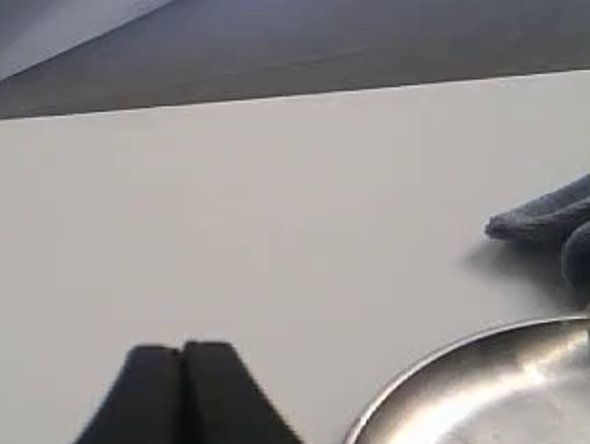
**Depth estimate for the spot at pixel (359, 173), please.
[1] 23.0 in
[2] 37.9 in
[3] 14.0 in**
[1] 23.0 in

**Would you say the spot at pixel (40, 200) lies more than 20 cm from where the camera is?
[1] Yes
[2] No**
[1] Yes

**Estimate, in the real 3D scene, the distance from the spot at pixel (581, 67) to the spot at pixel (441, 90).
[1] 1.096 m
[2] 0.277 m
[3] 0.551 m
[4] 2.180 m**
[3] 0.551 m

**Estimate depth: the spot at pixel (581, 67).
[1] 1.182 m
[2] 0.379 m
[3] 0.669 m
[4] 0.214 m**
[1] 1.182 m

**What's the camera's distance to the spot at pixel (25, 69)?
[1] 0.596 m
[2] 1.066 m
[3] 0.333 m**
[2] 1.066 m

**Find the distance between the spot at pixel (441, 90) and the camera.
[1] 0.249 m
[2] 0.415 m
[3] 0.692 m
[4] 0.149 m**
[3] 0.692 m

